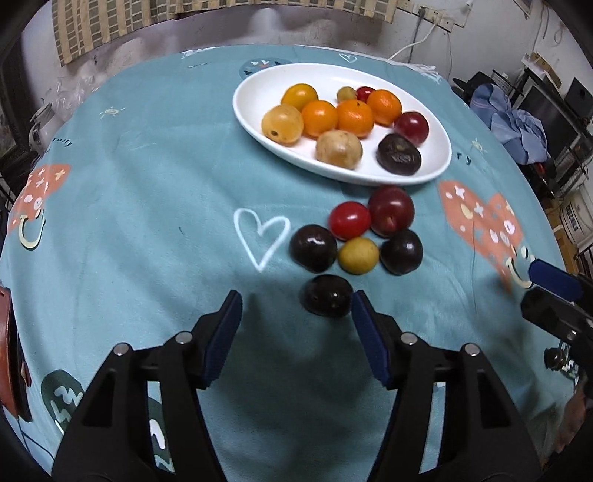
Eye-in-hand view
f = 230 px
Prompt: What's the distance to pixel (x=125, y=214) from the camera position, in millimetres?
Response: 156 mm

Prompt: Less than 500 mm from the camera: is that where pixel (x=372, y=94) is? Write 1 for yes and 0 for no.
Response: 1

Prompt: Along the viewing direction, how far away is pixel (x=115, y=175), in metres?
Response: 0.173 m

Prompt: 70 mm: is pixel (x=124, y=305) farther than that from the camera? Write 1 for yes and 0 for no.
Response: 1

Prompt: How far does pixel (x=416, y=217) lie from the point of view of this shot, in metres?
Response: 0.186 m

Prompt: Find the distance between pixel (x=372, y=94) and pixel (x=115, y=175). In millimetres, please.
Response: 301 mm

